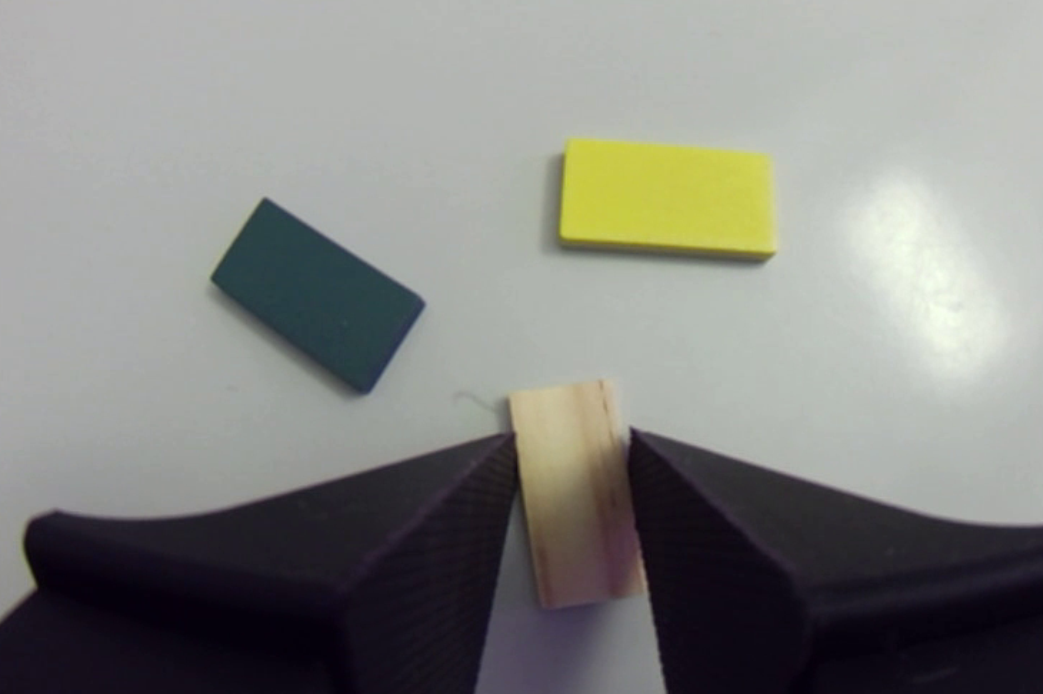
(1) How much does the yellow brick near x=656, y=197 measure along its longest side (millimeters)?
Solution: 41 mm
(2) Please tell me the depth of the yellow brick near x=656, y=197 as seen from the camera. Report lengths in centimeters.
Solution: 12.3 cm
